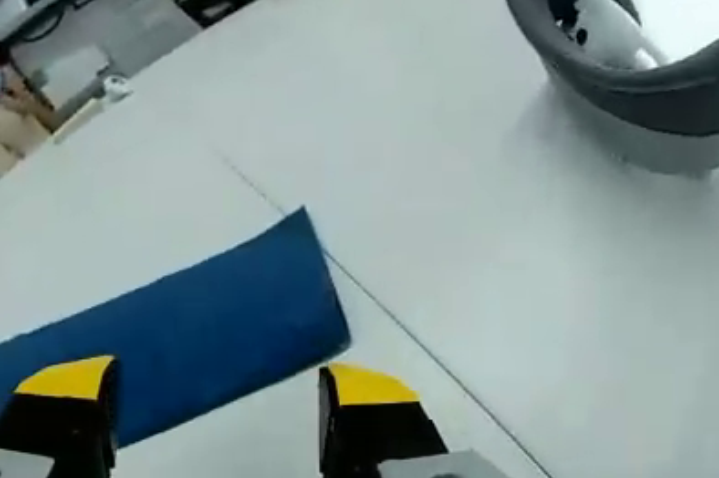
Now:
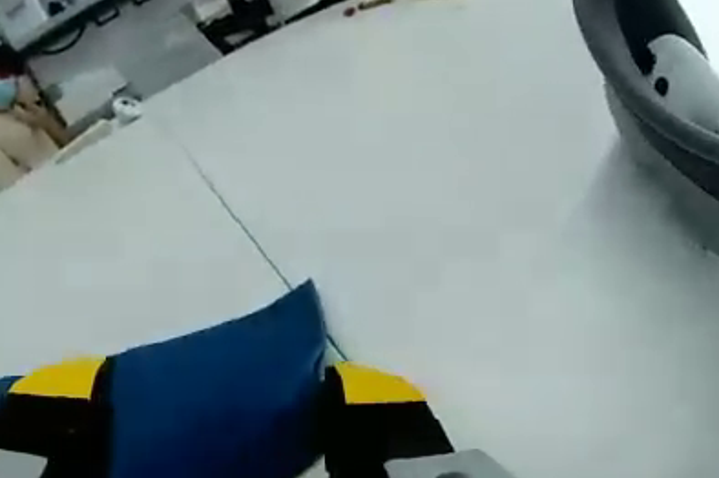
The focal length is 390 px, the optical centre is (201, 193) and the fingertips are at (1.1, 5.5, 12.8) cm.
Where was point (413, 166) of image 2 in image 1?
[379, 113]
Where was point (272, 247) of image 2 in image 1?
[266, 186]
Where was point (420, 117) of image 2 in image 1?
[386, 72]
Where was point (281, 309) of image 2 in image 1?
[281, 232]
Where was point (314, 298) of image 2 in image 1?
[308, 222]
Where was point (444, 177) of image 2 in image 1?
[405, 120]
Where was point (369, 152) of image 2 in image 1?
[342, 104]
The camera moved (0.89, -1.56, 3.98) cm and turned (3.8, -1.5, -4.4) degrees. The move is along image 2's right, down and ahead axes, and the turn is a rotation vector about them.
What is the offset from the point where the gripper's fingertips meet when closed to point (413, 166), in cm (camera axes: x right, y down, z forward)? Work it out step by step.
Same point in image 1: (379, 113)
Lens distortion: too large to triangulate
Depth ≈ 20.6 cm
Right of the camera ≈ 12.5 cm
Down from the camera ≈ -1.5 cm
From the fingertips = (right, down, depth) - fingertips = (12.5, -1.5, 20.6) - (1.1, 5.5, 12.8) = (11.4, -7.0, 7.8) cm
Between the fingers? no
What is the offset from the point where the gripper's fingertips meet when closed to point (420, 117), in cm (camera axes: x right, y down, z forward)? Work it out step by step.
Same point in image 1: (386, 72)
Lens distortion: too large to triangulate
Depth ≈ 24.7 cm
Right of the camera ≈ 15.9 cm
Down from the camera ≈ -5.5 cm
From the fingertips = (right, down, depth) - fingertips = (15.9, -5.5, 24.7) - (1.1, 5.5, 12.8) = (14.8, -11.0, 11.9) cm
Between the fingers? no
